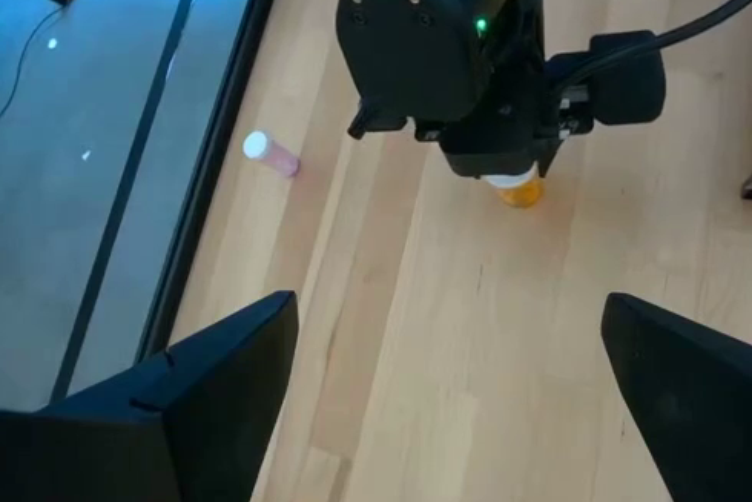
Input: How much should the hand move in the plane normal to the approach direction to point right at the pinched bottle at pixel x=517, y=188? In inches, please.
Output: right by 3.1 inches, down by 1.6 inches
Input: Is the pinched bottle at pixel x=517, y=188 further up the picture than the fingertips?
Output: yes
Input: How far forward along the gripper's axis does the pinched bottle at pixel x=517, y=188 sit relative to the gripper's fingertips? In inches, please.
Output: 11.0 inches
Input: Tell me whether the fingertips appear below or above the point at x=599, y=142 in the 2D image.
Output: below
